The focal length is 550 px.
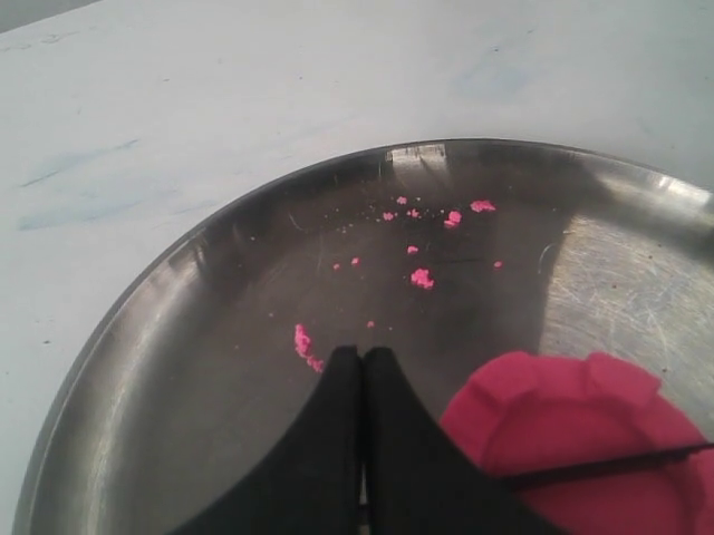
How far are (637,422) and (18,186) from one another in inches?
9.70

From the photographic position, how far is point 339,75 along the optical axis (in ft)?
1.05

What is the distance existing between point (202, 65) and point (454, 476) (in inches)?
12.06

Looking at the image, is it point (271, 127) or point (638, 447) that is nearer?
point (638, 447)

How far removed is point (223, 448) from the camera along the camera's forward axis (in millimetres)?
155

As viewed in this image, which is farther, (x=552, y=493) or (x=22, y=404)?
(x=22, y=404)

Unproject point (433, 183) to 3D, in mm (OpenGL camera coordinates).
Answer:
(33, 25, -233)

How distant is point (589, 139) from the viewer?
274 mm

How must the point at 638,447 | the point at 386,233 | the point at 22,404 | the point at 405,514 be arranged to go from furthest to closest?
1. the point at 386,233
2. the point at 22,404
3. the point at 638,447
4. the point at 405,514

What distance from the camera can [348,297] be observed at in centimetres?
19.5

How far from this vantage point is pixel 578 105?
299mm

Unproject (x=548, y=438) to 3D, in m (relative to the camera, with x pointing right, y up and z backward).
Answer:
(0.044, -0.045, -0.127)

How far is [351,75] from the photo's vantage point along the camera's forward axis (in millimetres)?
322

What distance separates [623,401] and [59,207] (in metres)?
0.22

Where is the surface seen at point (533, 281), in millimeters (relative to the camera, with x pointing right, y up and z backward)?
(65, -14, -202)

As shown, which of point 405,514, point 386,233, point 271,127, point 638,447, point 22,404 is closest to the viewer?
point 405,514

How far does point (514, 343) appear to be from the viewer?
18.3 cm

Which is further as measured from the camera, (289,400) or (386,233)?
(386,233)

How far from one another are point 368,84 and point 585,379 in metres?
0.23

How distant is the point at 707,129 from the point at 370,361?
0.852 feet

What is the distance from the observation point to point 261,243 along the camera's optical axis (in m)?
0.20

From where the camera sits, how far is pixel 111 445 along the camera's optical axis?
14.6 cm

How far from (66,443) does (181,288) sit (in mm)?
58
